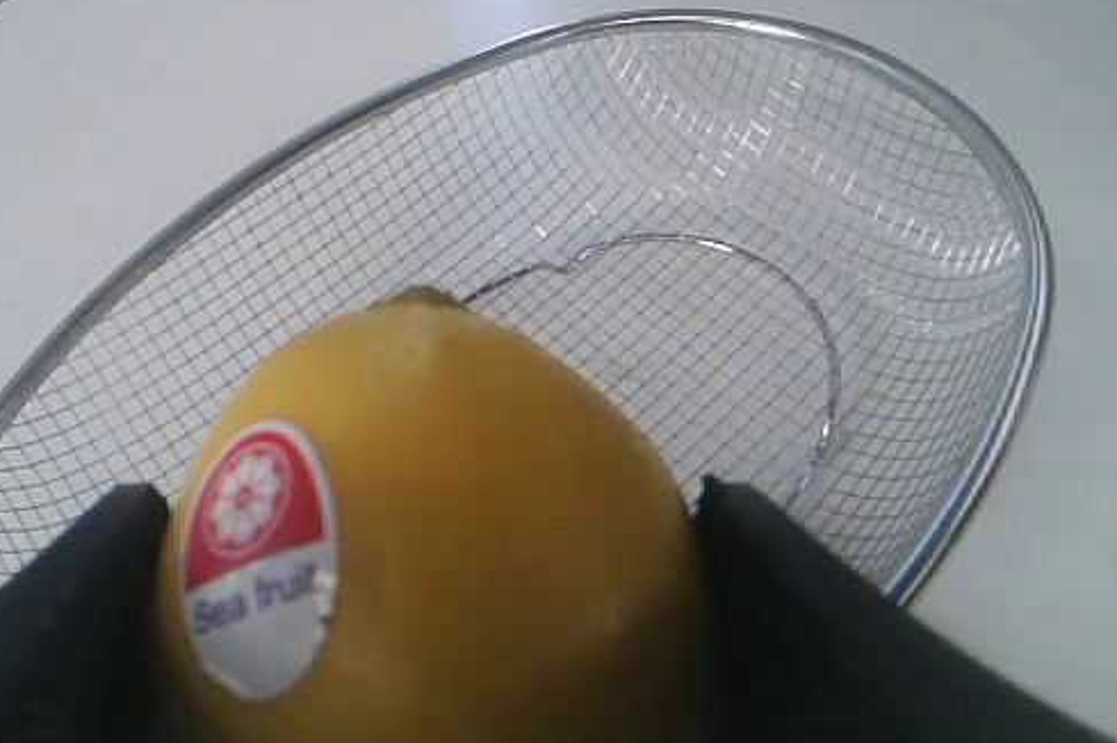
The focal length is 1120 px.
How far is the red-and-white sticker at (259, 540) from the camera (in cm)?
9.4
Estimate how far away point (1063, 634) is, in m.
0.278
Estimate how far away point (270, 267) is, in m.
0.357
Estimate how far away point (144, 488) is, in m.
0.115
